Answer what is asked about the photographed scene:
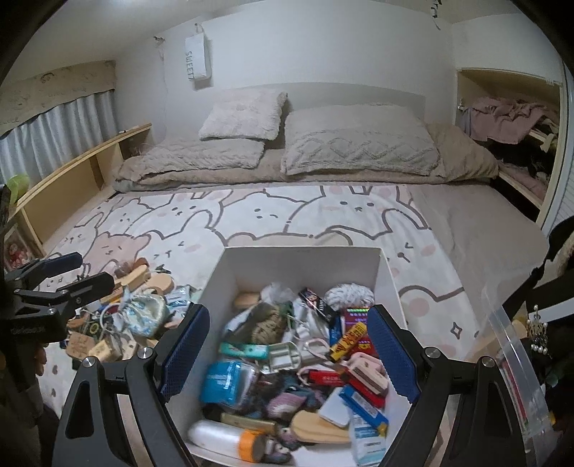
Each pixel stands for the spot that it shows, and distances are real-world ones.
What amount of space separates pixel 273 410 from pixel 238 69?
1.388 meters

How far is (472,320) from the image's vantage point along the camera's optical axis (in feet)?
0.971

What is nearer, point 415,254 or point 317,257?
point 317,257

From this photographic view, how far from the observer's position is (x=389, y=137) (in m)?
0.762

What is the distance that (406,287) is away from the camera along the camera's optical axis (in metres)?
0.393

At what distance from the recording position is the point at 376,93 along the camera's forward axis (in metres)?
0.919

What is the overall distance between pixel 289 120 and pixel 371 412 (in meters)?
1.122

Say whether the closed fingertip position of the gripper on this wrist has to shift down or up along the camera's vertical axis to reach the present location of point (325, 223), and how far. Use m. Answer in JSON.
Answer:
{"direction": "up", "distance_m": 0.102}

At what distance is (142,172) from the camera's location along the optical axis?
2.829 ft

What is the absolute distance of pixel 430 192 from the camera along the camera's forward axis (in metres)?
0.682

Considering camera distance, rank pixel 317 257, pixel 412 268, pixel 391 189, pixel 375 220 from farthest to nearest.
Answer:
pixel 391 189
pixel 375 220
pixel 412 268
pixel 317 257

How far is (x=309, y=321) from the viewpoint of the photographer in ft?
1.037

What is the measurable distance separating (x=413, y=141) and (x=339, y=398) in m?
0.928

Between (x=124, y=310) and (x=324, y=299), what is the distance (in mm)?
397

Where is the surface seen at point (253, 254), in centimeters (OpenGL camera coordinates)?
(-5.8, -1.2, -36.4)

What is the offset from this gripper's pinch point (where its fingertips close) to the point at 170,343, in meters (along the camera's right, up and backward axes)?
(-0.051, -0.004, 0.051)

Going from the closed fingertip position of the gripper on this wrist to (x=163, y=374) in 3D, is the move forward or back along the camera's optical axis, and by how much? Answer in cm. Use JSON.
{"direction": "back", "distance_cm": 6.6}

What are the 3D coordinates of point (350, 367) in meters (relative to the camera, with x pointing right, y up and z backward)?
(0.079, -0.154, -0.247)

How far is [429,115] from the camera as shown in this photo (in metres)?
0.934

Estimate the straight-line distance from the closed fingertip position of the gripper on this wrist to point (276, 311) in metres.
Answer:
0.224

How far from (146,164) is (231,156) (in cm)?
44.7

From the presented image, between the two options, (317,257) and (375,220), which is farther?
(375,220)

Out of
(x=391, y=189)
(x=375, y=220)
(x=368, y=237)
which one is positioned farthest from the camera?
(x=391, y=189)

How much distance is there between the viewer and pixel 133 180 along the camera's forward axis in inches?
34.55

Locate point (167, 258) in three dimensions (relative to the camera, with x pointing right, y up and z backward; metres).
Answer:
(-0.326, -0.029, -0.531)

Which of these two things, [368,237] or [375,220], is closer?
[368,237]

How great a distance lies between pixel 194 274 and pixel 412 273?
18.91 inches
